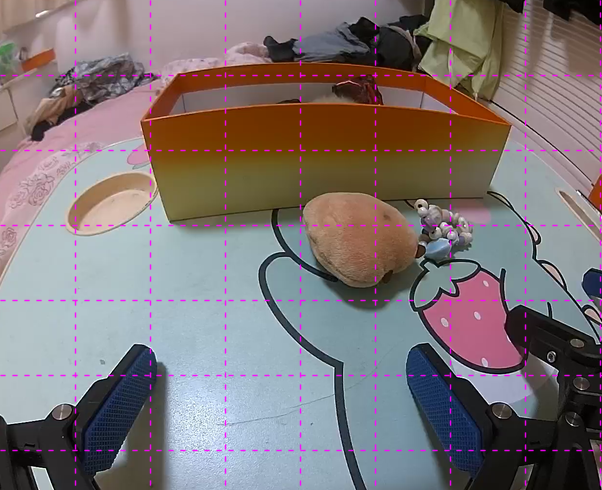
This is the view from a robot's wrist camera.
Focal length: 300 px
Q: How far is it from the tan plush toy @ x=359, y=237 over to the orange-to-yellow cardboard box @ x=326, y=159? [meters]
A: Close to 0.056 metres.
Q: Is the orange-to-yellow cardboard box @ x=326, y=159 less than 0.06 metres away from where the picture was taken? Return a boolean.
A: False
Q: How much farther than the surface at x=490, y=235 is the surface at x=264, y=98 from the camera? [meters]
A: 0.059 metres, approximately.
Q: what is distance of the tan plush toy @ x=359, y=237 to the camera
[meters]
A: Around 0.111 metres.
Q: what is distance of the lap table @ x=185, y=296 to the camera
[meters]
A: Estimated at 0.122 metres.
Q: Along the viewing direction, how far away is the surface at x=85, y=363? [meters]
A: Estimated at 0.092 metres.
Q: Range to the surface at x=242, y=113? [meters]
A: Looks like 0.121 metres.
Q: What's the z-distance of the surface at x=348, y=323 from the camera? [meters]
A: 0.117 metres or so.
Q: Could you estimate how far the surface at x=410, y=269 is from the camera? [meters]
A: The camera is 0.140 metres from the surface at x=410, y=269.
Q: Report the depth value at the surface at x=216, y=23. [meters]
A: Somewhere near 0.929 metres.
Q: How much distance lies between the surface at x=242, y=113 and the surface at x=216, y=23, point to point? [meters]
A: 1.204 metres
